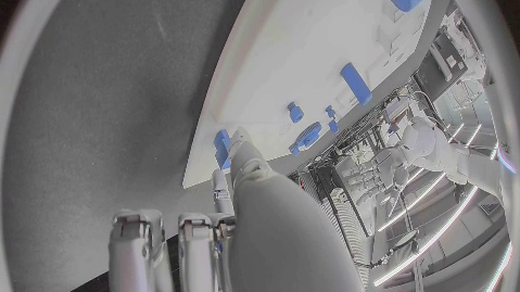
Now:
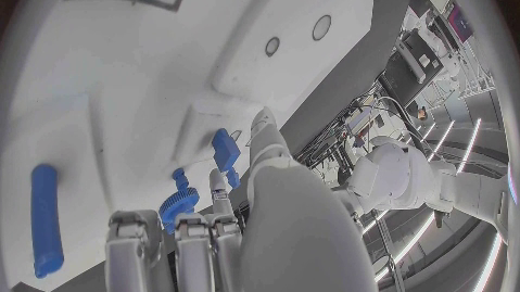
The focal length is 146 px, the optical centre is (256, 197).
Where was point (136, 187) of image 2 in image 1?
[319, 104]
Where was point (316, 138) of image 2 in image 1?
[364, 117]
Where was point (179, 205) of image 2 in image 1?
[315, 130]
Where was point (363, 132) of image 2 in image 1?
[397, 119]
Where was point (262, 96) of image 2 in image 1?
[371, 80]
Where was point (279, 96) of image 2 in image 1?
[374, 81]
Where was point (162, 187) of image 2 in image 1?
[319, 112]
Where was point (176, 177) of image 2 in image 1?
[329, 108]
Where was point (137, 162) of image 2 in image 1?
[332, 89]
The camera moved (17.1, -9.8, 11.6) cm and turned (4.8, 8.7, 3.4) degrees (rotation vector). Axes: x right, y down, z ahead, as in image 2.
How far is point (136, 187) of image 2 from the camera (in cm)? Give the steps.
In image 1: (319, 104)
Lens distortion: too large to triangulate
Depth ≈ 10.8 cm
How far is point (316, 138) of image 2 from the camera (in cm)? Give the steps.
In image 1: (364, 117)
Lens distortion: too large to triangulate
Depth ≈ 51.3 cm
